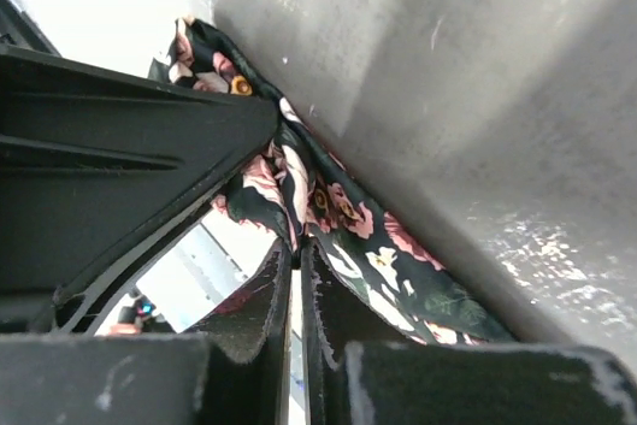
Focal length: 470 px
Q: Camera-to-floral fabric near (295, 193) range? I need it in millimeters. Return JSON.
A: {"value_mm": 133}
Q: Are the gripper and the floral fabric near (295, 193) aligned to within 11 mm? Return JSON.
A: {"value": false}
